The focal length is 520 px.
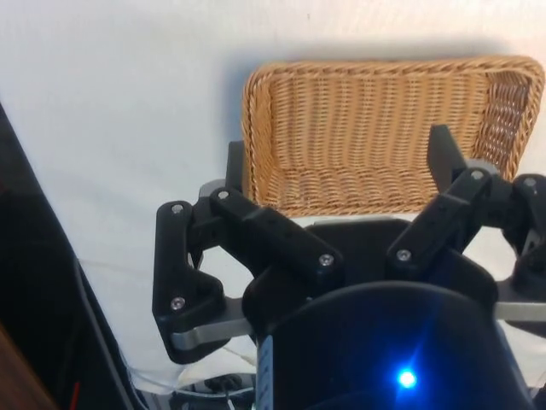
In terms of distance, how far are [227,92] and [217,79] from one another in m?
0.018

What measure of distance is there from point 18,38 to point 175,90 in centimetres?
15.7

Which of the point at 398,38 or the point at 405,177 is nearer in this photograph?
the point at 398,38

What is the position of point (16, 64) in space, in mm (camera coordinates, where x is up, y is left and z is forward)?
(153, 264, 535)

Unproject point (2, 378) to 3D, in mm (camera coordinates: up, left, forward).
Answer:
(-318, 528, 1011)

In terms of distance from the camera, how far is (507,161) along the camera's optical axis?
571mm

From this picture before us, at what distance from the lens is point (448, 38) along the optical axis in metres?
0.527

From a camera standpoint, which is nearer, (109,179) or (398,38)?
(398,38)

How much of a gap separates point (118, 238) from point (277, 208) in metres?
0.249

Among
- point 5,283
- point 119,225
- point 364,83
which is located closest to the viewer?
point 364,83

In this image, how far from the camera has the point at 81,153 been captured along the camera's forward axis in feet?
2.011

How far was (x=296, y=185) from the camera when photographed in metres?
0.622

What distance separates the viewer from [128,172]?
0.634 m

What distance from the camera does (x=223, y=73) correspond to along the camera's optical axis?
54.5cm

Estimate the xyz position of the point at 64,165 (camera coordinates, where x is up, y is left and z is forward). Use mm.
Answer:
(58, 252, 624)

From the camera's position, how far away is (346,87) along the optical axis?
1.810ft

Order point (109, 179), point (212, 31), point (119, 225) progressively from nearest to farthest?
point (212, 31)
point (109, 179)
point (119, 225)

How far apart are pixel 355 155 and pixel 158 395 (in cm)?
66.5

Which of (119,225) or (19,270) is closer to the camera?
(119,225)

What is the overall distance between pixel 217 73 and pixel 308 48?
9.7 cm

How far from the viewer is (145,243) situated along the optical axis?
0.722m

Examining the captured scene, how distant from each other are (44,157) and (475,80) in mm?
493

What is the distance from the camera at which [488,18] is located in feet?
1.685
